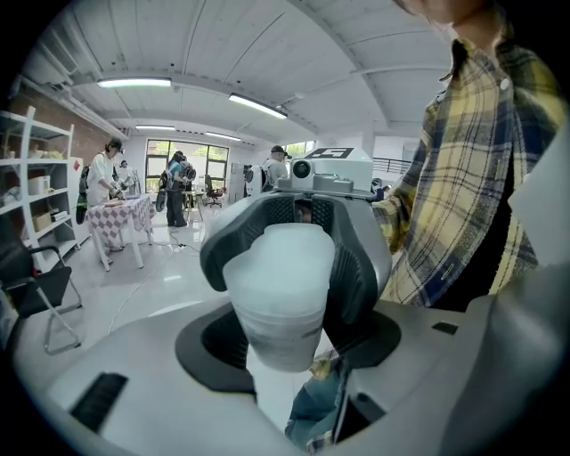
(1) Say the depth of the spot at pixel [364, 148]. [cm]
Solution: 245.3cm.
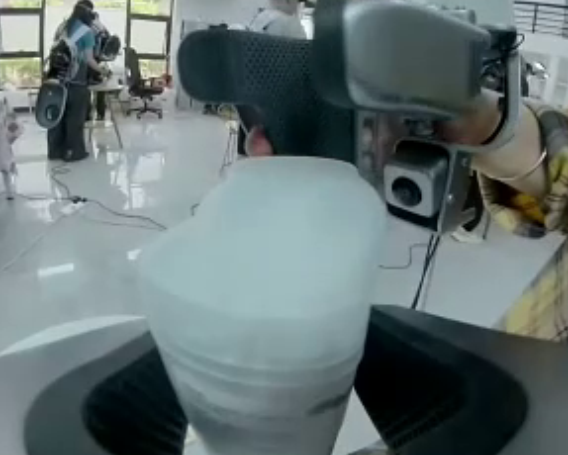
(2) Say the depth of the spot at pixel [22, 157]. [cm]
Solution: 247.2cm.
